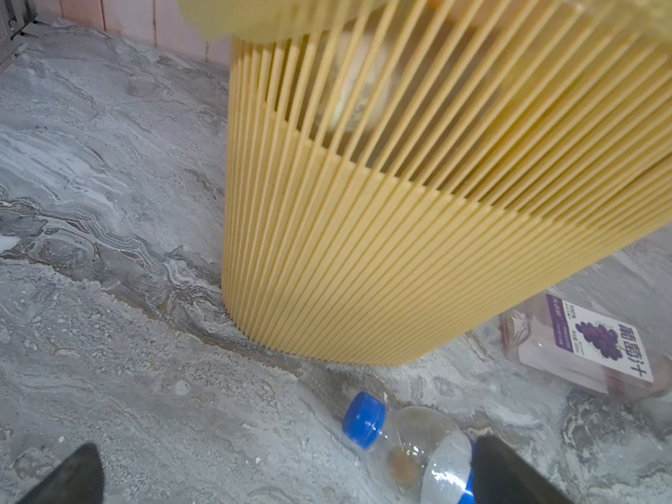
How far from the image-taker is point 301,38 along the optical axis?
0.372 ft

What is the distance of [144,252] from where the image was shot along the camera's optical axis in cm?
30.2

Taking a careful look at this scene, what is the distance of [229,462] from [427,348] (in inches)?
6.31

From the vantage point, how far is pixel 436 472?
0.247 meters

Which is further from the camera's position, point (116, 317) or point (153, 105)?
point (153, 105)

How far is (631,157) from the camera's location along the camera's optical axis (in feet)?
0.425

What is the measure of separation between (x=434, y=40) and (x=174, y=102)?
39.0 cm

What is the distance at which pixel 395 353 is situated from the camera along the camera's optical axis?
295 millimetres

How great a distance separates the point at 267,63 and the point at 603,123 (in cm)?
10.5

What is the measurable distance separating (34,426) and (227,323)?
13.9 centimetres

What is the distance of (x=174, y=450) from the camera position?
9.38 inches

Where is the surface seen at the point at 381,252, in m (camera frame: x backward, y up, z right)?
(-0.177, 0.000, 0.020)

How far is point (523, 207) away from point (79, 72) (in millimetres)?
459

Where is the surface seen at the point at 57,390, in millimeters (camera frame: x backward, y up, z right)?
(-230, -87, -186)

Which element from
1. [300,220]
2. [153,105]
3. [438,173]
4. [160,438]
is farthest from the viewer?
[153,105]

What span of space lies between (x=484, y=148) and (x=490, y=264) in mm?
69

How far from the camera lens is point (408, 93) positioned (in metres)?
0.114

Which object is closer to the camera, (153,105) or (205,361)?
(205,361)

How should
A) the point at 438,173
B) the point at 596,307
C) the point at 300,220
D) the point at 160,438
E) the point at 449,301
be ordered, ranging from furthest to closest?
the point at 596,307
the point at 160,438
the point at 449,301
the point at 300,220
the point at 438,173

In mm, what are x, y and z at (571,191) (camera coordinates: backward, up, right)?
(-141, 19, 80)

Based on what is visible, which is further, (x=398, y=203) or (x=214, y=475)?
(x=214, y=475)

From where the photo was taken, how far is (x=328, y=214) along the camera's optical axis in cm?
16.2

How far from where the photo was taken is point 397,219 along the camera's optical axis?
0.157 metres
